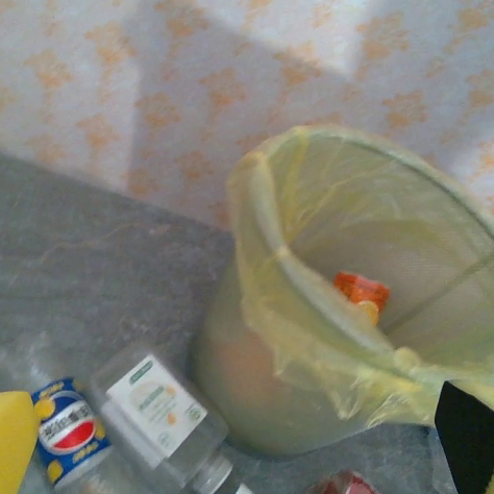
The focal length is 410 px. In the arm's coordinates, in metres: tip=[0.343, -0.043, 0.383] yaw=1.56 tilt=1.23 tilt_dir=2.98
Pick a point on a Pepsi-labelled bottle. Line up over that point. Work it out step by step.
Pepsi-labelled bottle: pixel (82, 466)
Going straight down, the gripper lands: below the image
Error right in the image ≈ -0.016 m
Error up in the image ≈ 0.062 m
Image right, in the arm's axes = (cos(yaw), sin(yaw)) = (cos(1.56), sin(1.56)) = (0.011, 1.000)
Image up, in the arm's axes = (-sin(yaw), cos(yaw)) = (-1.000, 0.011)
Move = error right · image right + error up · image up = -0.016 · (0.011, 1.000) + 0.062 · (-1.000, 0.011) = (-0.062, -0.015) m
Goal = tip + move = (0.343, -0.043) + (-0.062, -0.015) = (0.281, -0.058) m
Length of the move = √((-0.062)² + (-0.015)²) = 0.064 m
Lined up to begin with (within 0.02 m)? 0.064 ≥ 0.02, so no
